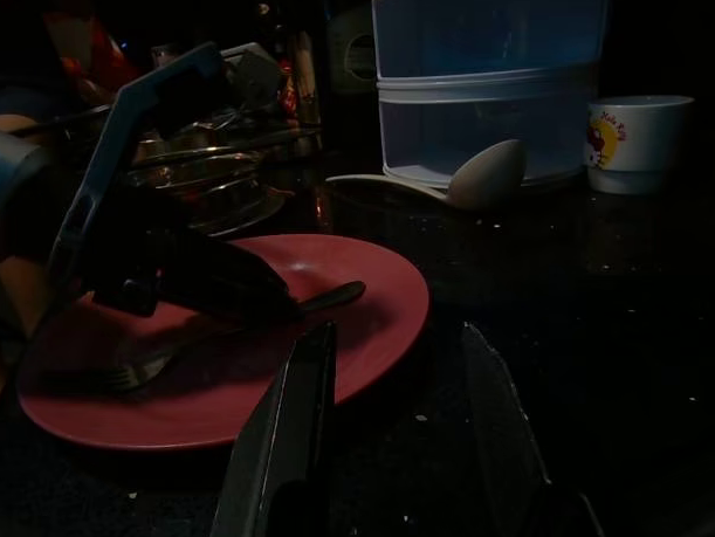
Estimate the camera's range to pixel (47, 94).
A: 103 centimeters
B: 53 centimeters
A
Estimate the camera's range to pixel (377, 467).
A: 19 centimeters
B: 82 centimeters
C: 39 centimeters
A
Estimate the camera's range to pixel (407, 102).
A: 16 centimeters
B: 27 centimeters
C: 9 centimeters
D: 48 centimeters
D
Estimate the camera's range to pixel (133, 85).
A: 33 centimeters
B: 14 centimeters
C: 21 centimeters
C
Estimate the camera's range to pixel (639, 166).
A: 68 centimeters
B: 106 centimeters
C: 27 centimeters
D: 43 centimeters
D
